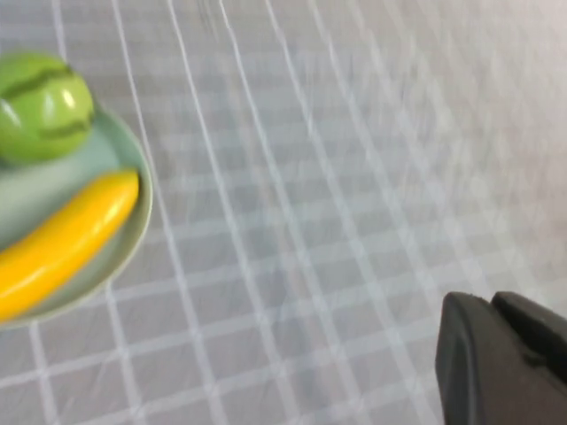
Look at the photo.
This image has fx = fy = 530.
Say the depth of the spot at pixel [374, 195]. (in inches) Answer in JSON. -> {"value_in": 17.6}
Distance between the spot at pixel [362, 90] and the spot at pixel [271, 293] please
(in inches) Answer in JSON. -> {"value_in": 8.7}
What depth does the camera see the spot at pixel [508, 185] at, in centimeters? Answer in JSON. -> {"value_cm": 48.9}
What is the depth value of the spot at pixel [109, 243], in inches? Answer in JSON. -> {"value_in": 14.1}
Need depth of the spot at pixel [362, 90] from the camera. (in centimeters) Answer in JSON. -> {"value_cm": 49.7}
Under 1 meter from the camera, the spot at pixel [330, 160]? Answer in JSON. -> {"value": true}
